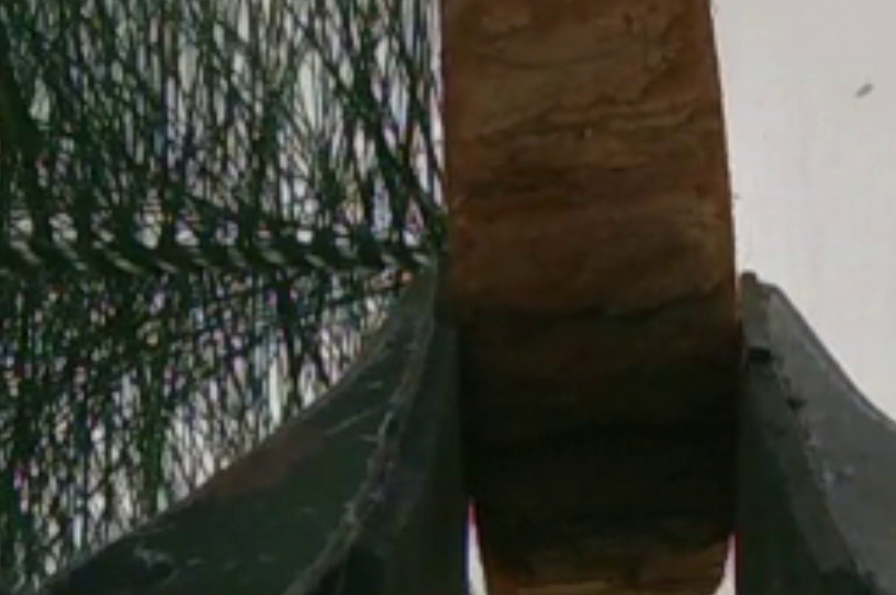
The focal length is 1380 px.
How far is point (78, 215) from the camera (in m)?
0.165
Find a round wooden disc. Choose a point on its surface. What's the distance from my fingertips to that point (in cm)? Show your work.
Where the fingertips would meet: pixel (616, 310), depth ~ 14.9 cm
Round wooden disc: pixel (593, 232), depth ~ 12.3 cm
Forward = object depth - fingertip depth = 12.3 - 14.9 = -2.6 cm
Right of the fingertips ~ -0.1 cm
Down from the fingertips ~ -1.0 cm
Distance = sqrt(forward**2 + right**2 + down**2) = sqrt((-2.6)**2 + (-0.1)**2 + (-1.0)**2) = 2.8 cm
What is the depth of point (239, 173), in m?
0.167
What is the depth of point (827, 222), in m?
0.457
